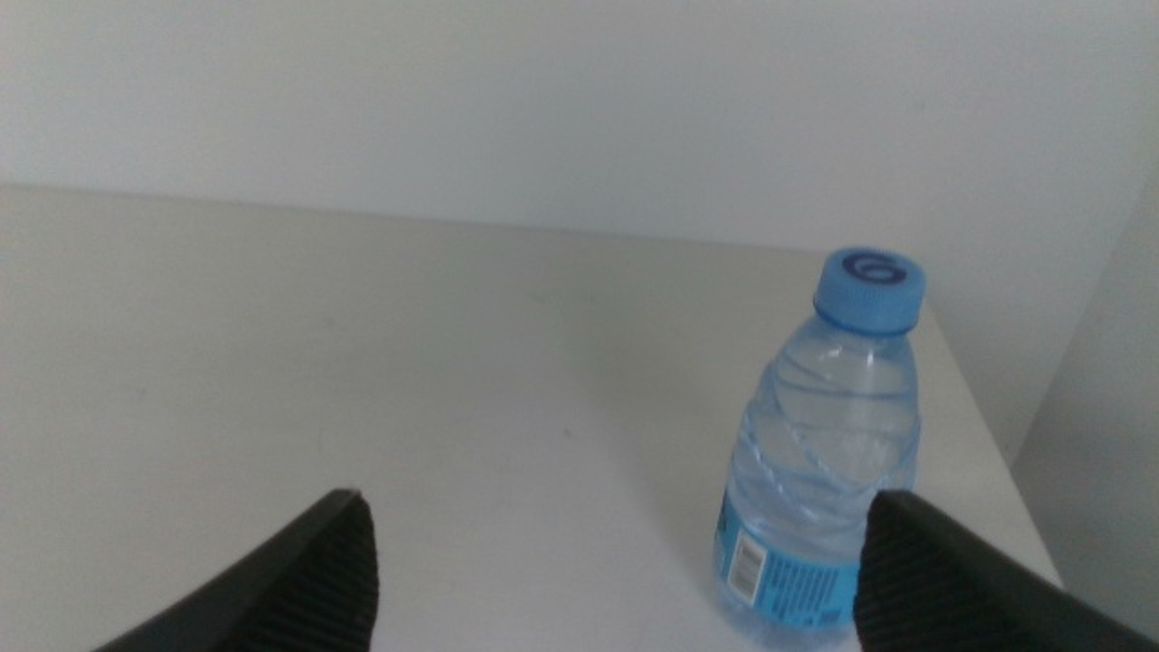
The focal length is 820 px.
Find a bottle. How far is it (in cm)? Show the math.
Pixel: (830, 424)
Endpoints: (740, 423), (915, 472)
Apparent size = sqrt((915 - 740)^2 + (472 - 423)^2) = 182 px
Actual size ≈ 6.2 cm
Distance from the camera = focal length * actual size / apparent size = 820 * 6.2 / 182 = 27.9 cm
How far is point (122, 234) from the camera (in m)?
0.564
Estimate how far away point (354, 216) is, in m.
0.608
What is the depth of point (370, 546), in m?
0.114
